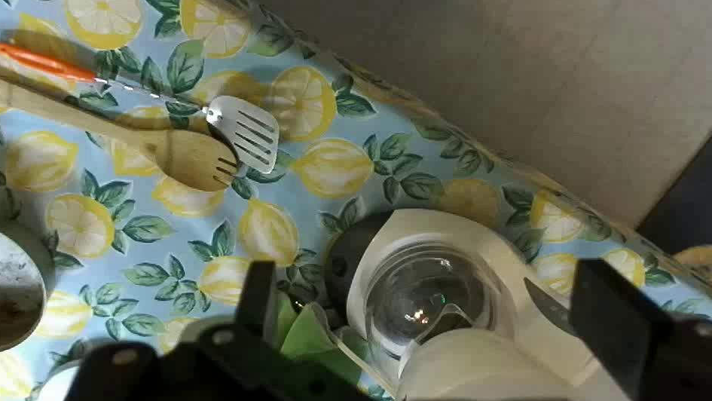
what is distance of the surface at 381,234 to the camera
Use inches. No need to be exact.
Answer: 25 in.
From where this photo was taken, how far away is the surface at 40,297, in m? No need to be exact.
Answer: 0.64 m.
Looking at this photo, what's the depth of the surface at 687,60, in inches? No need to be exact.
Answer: 57 in.
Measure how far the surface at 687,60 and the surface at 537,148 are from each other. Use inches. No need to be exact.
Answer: 16 in.
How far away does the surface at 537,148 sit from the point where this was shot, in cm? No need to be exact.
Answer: 148 cm.
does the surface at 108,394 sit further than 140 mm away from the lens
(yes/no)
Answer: No.
